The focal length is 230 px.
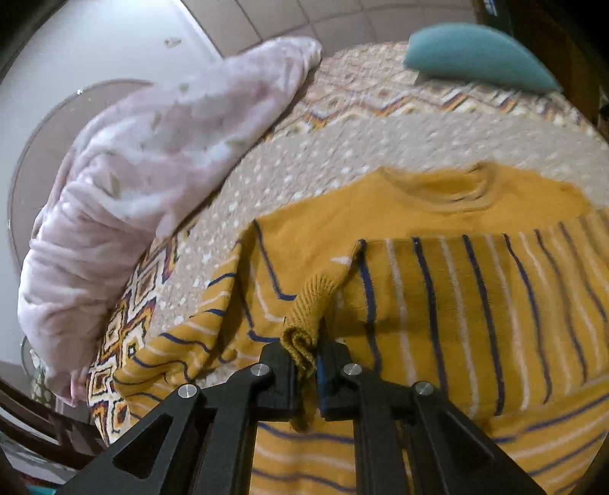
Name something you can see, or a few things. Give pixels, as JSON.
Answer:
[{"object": "teal pillow", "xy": [479, 57]}]

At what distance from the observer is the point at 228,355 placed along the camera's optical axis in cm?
19.8

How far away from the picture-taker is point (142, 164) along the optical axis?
1.033 feet

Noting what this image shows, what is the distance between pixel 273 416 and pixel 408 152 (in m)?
0.317

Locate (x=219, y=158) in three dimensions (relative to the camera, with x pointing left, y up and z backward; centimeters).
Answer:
(15.4, 19.8, -39.6)

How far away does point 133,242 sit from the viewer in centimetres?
39.5

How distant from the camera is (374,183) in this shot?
0.234 metres

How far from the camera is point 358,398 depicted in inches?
2.62

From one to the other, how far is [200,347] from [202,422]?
152 mm

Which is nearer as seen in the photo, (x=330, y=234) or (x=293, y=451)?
(x=293, y=451)

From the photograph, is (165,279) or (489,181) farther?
(165,279)

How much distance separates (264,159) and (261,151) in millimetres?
41

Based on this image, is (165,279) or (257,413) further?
(165,279)

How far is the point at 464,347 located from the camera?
0.378ft

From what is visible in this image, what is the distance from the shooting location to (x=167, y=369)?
20.1 cm

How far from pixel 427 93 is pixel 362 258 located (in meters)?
0.431

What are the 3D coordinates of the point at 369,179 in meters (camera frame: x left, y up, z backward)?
(-0.075, 0.091, -0.239)

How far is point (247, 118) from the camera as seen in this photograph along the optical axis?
1.403 feet
